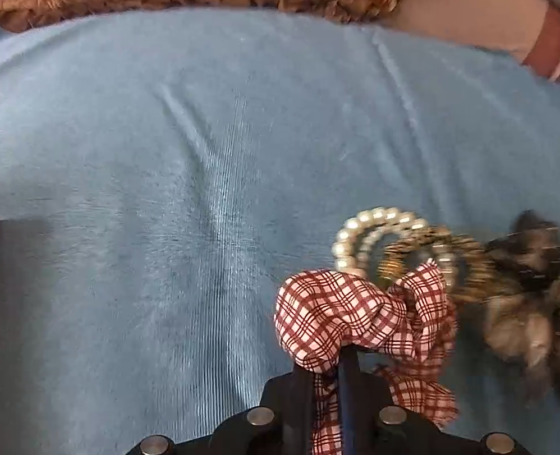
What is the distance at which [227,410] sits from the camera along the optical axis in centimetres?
13.3

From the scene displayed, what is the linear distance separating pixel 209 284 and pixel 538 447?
0.708 feet

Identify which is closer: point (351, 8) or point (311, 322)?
point (311, 322)

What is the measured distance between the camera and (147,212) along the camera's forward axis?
177 mm

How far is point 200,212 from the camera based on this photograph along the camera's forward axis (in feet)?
0.596

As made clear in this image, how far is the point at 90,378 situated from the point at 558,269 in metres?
0.239

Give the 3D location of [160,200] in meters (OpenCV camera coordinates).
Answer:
(-0.066, -0.015, 0.182)

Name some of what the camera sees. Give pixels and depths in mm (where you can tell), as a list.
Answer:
- pearl bracelet (379, 224)
- red-and-white checked scrunchie (362, 314): 105 mm
- gold-black bangle (441, 252)
- blue cloth (160, 162): 194 mm

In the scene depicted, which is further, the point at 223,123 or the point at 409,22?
the point at 409,22

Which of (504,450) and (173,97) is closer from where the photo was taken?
(504,450)

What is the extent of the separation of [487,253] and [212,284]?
0.146 metres

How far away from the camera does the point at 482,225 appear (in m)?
0.210

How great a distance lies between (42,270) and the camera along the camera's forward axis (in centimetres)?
15.0

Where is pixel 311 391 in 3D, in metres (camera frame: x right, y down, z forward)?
(0.008, 0.045, 0.086)

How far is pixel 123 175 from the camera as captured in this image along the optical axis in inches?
7.32

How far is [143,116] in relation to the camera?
8.30 inches

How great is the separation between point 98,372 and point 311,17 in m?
0.371

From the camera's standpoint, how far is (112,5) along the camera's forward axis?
28.7 cm
